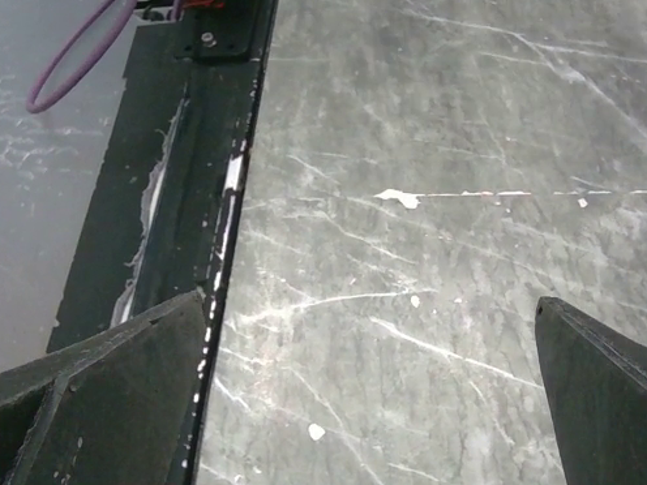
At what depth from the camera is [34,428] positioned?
0.084 m

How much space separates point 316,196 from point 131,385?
1.088 ft

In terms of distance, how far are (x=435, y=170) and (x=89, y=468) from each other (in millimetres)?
364

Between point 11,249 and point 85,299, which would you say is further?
point 11,249

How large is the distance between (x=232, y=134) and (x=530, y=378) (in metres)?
0.300

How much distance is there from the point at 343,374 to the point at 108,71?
357mm

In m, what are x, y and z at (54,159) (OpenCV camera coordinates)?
(-0.222, -0.069, 0.497)

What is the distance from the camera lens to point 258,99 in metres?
0.494

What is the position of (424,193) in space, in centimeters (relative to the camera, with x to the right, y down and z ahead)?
(7.7, -3.7, 42.0)

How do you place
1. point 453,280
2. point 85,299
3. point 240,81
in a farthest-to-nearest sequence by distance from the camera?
1. point 240,81
2. point 85,299
3. point 453,280

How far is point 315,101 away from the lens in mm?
480

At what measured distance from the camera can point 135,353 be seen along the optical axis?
0.114m

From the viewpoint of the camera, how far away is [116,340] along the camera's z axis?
0.112m

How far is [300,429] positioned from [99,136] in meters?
0.304

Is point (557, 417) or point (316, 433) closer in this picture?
point (557, 417)

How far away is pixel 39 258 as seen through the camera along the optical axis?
1.488 feet

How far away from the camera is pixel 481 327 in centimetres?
36.6

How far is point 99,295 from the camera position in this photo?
1.403 ft

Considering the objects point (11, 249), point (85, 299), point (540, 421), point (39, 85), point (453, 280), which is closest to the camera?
point (540, 421)

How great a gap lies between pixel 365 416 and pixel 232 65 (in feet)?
1.070

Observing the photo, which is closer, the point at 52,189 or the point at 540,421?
the point at 540,421

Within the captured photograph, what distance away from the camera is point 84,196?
1.552ft

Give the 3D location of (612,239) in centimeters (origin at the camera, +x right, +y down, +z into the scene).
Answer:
(20.2, -0.2, 37.6)
